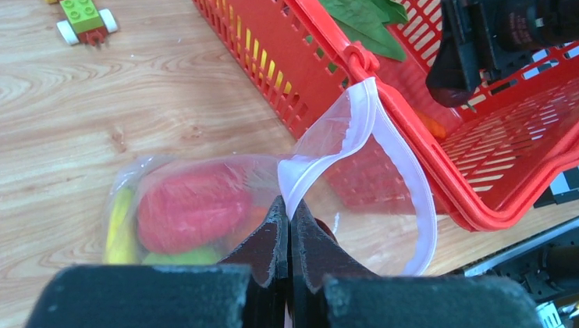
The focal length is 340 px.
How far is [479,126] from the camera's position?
1.476 feet

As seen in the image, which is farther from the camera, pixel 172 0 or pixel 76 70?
pixel 172 0

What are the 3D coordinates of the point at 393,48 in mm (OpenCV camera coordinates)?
(161, -179, 519)

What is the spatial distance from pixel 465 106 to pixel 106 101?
0.508 metres

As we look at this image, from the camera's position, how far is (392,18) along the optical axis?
515 millimetres

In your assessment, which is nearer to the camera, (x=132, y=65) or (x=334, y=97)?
(x=334, y=97)

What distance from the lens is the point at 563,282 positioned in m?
0.468

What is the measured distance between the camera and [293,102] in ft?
1.245

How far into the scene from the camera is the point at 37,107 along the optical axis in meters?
0.393

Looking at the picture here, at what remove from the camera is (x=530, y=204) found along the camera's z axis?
222 mm

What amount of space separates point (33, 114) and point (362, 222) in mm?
422

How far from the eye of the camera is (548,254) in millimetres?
489

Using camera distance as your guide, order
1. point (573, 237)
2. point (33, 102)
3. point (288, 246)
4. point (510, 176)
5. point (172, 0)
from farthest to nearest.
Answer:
1. point (573, 237)
2. point (172, 0)
3. point (33, 102)
4. point (510, 176)
5. point (288, 246)

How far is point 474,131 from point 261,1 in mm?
327

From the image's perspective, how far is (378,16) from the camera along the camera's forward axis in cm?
50.7

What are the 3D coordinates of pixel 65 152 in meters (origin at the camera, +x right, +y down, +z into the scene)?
(-0.258, -0.013, 0.388)

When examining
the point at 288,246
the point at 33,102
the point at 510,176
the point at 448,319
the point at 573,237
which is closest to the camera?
the point at 448,319

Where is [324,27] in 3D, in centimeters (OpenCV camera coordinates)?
(2.4, -9.3, 23.0)

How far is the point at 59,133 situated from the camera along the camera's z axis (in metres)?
0.391

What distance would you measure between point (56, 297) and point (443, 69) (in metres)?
0.422

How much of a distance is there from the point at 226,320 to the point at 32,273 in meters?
0.424

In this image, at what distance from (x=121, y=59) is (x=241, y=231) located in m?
0.293

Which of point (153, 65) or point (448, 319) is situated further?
point (153, 65)
